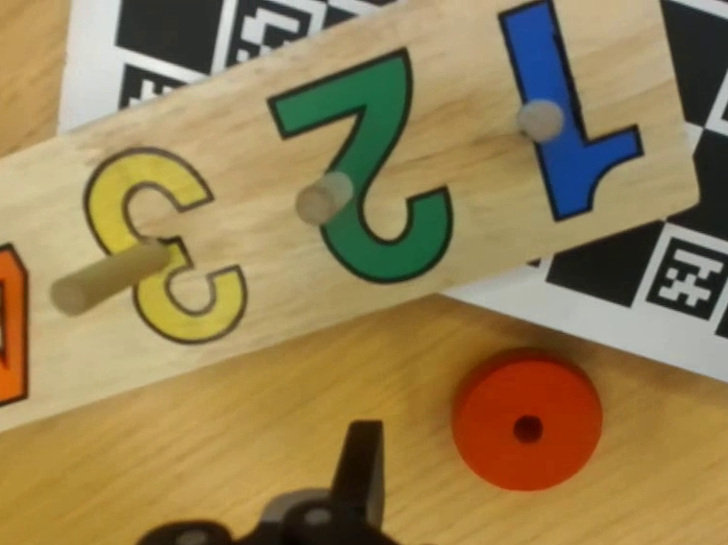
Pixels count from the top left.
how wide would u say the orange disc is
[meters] About 0.036 m.
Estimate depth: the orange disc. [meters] Depth: 0.170 m.
